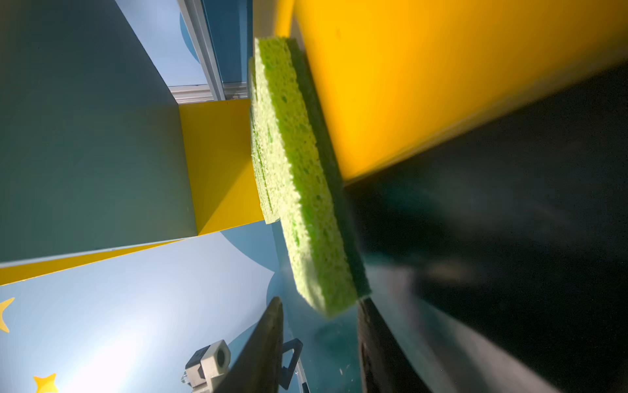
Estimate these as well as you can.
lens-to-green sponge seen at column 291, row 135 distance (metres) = 0.090
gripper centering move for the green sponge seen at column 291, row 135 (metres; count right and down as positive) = -0.009, -0.063
